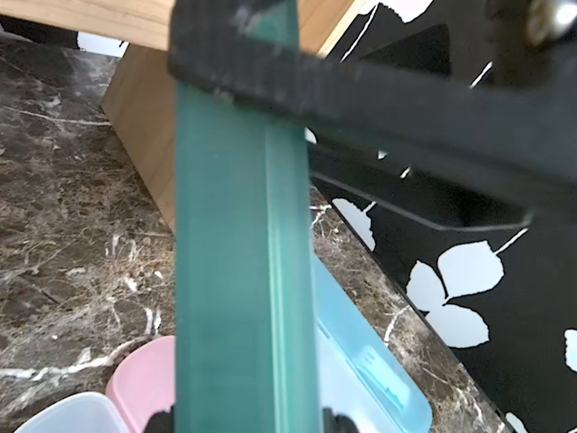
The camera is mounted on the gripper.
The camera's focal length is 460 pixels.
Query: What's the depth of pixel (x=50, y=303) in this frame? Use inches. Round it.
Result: It's roughly 13 in from the lens.
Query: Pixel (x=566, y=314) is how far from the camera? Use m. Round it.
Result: Close to 0.65 m.
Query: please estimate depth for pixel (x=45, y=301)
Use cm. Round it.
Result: Estimated at 33 cm.
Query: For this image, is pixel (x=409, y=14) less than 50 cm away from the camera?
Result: no
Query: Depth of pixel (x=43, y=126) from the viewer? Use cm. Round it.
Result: I'd estimate 44 cm.
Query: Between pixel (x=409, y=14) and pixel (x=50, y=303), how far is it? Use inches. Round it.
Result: 25 in or so.
